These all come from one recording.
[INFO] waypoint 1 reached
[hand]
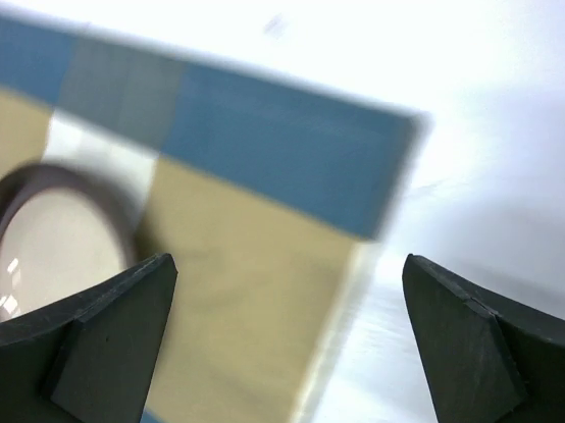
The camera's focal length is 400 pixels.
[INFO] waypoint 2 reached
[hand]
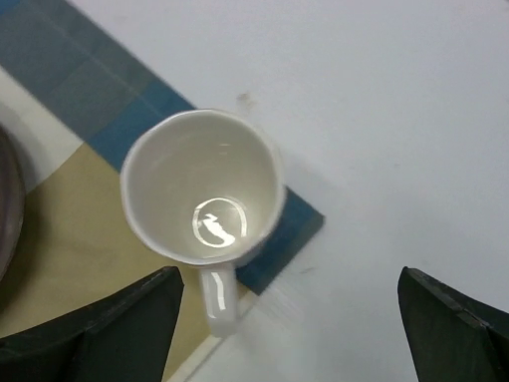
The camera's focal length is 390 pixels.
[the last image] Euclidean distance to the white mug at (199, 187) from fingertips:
14.1 centimetres
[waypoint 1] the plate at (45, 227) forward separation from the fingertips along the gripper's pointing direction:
14.0 centimetres
